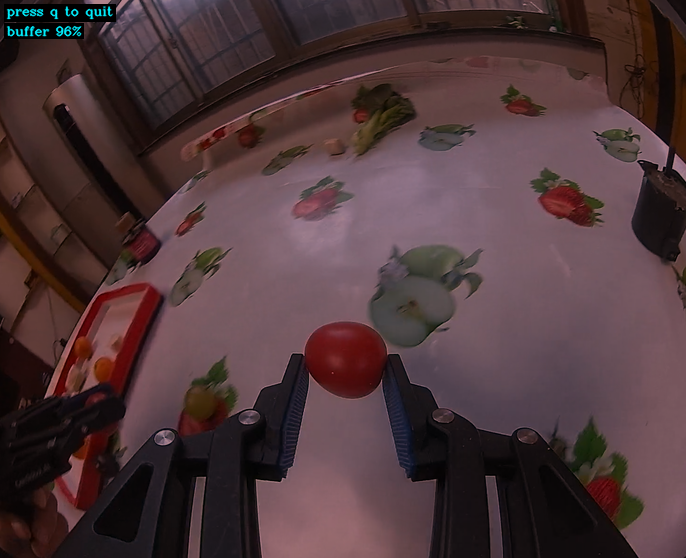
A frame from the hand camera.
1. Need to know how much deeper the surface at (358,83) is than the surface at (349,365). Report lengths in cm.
around 32.3 cm
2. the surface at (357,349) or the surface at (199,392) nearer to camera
the surface at (357,349)
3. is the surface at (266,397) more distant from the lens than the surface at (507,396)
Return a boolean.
false
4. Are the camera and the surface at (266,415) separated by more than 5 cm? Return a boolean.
true
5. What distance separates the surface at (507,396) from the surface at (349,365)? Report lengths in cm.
around 10.1 cm
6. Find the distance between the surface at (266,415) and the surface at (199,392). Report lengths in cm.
around 14.2 cm
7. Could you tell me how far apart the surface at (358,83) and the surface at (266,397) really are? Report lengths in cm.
around 51.5 cm
